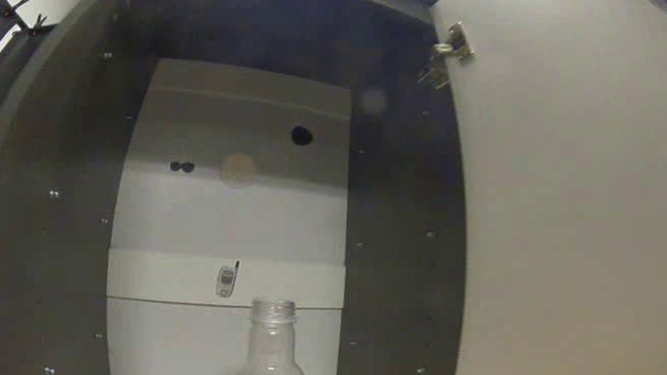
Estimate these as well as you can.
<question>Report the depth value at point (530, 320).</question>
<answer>Point (530, 320) lies at roughly 176 millimeters from the camera.</answer>
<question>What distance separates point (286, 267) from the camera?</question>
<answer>Point (286, 267) appears at a camera distance of 411 millimeters.</answer>
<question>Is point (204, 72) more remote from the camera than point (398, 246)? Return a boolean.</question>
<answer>true</answer>
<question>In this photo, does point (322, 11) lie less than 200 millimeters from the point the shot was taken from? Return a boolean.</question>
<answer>false</answer>
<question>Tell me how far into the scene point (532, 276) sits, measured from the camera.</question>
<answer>From where the picture was taken, point (532, 276) is about 187 millimeters away.</answer>
